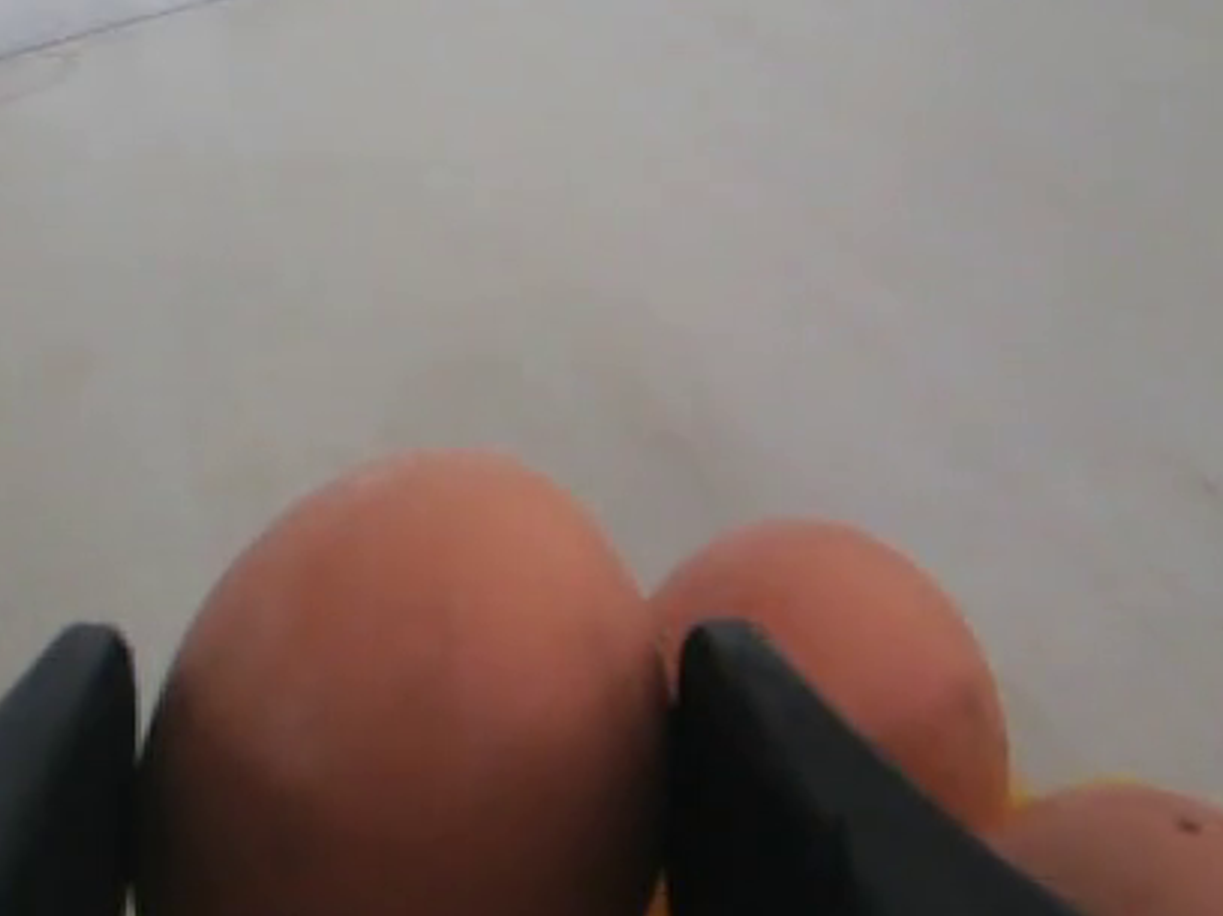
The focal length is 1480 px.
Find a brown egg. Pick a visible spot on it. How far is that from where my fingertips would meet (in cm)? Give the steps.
Where the fingertips would meet: pixel (408, 731), depth ≈ 12.0 cm
Brown egg: pixel (404, 767), depth ≈ 10.2 cm
Forward = object depth - fingertip depth = 10.2 - 12.0 = -1.8 cm
Right of the fingertips ≈ 0.0 cm
Down from the fingertips ≈ -0.2 cm
Straight-line distance = √(forward² + right² + down²) = √((-1.8)² + 0.0² + (-0.2)²) = 1.8 cm
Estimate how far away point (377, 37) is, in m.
0.555
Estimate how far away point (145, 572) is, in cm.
30.1
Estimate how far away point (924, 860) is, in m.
0.084
